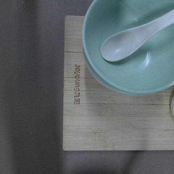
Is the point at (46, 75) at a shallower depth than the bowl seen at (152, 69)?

no

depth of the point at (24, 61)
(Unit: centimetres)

From the lens, the point at (24, 61) is about 30.5cm away.

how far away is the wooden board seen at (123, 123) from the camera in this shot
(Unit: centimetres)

Along the camera's viewing axis, the wooden board seen at (123, 123) is 30.3cm out.

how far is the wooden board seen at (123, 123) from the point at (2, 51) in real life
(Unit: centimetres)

A straight line from the point at (2, 51) to the wooden board seen at (123, 123) would be 25.2cm long.

